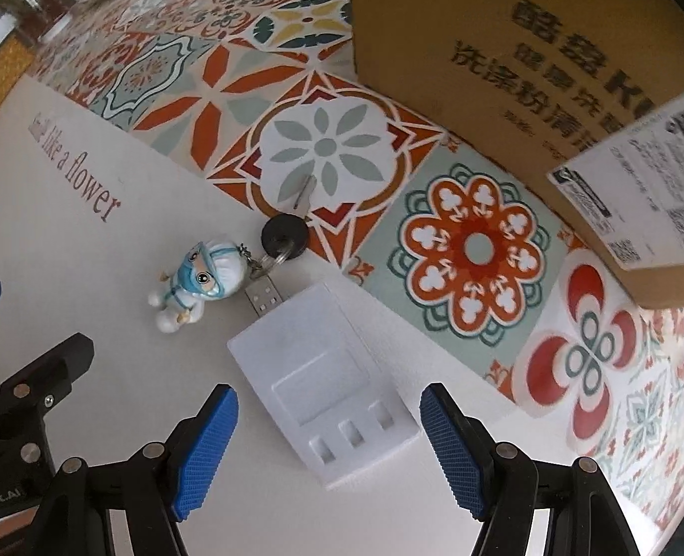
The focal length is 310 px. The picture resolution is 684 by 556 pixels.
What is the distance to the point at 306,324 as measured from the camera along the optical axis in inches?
4.59

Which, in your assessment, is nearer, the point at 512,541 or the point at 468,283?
the point at 512,541

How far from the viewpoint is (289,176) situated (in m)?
0.147

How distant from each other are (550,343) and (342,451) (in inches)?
4.49

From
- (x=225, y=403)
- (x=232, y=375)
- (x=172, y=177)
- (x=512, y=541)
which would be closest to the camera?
(x=512, y=541)

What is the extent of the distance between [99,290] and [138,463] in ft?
0.422

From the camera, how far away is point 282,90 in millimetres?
158

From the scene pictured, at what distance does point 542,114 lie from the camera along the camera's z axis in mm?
94

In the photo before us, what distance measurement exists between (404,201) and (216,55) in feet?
0.583

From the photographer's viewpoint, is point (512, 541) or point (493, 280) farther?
point (493, 280)

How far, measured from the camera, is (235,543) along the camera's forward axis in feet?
0.368

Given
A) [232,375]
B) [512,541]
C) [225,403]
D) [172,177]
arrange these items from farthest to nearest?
[172,177]
[232,375]
[225,403]
[512,541]

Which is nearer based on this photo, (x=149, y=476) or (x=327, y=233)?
(x=149, y=476)

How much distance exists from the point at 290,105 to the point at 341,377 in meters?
0.146

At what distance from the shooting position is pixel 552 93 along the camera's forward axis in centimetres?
8.1

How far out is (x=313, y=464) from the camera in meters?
0.108

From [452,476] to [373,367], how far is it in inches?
2.00

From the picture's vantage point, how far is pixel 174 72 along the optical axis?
0.554ft

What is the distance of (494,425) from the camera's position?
122 millimetres

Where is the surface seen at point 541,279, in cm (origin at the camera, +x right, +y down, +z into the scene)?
(10.2, -0.2, 13.4)

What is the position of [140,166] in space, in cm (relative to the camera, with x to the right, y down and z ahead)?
(-12.3, -7.3, 15.3)

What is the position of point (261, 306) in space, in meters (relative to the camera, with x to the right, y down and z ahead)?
(-0.036, 0.012, 0.132)

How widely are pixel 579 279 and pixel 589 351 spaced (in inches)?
1.59
